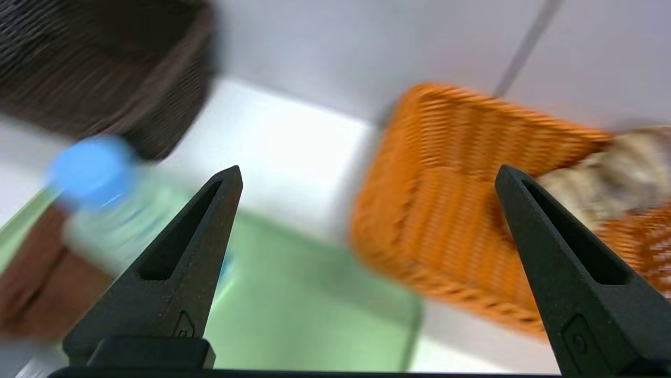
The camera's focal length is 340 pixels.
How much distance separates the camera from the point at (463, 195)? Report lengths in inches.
13.9 in
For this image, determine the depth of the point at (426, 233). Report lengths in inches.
13.0 in
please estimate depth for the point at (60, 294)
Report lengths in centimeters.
25.2 cm
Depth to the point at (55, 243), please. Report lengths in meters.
0.253 m
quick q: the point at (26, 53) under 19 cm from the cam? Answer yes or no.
no
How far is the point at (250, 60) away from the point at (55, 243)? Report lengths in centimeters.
27.3 cm
